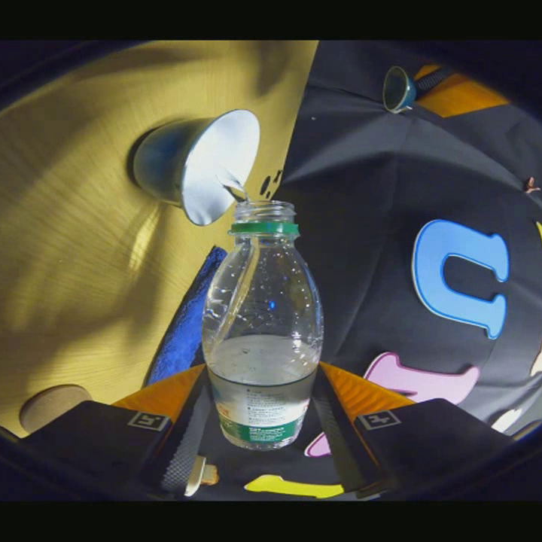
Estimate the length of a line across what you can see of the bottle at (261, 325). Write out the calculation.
Physical span ≈ 5.9 cm
Edge pixels: (202, 325), (323, 325)
Span in pixels = 323 − 202 = 121 px
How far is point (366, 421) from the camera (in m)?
0.073
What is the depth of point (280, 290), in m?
0.108
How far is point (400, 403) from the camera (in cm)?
8.8
